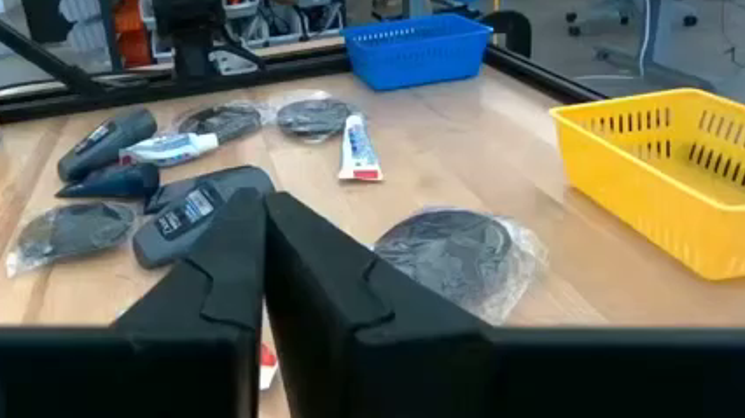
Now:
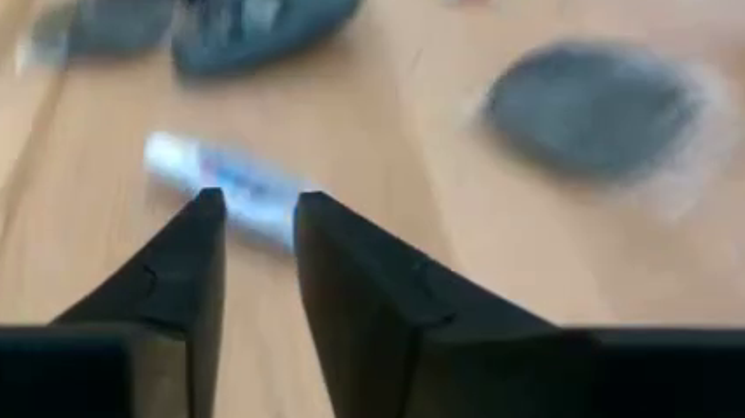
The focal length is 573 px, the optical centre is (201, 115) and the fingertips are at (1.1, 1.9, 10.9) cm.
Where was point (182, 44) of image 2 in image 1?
[141, 243]
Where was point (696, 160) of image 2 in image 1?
[512, 284]
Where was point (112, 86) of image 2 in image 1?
[88, 280]
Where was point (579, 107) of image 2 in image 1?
[435, 254]
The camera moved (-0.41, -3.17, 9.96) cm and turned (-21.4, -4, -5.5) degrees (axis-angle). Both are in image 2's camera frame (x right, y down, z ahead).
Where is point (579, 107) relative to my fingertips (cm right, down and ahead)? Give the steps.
Same point in image 1: (435, 254)
Lens distortion: small
With the camera's turn undone = (435, 254) rotated by (21.4, 4, 5.5) degrees = (472, 62)
Parallax in x = 472 - 579 = -107 px
Pixels from centre = 472 - 201 = 271 px
Depth = (focal length × move right - pixels from centre × move ahead) / parallax = (573 × (-0.41) - 271 × 9.96) / (-107) = (-234.93 - 2699.16) / (-107) = -2934.09 / (-107) = 27.4 cm
Right of the camera ≈ 18.3 cm
Down from the camera ≈ -0.4 cm
Offset = (right, down, depth) - fingertips = (18.3, -0.4, 27.4) - (1.1, 1.9, 10.9) = (17.2, -2.3, 16.5) cm
Would the fingertips close on that exact spot? no
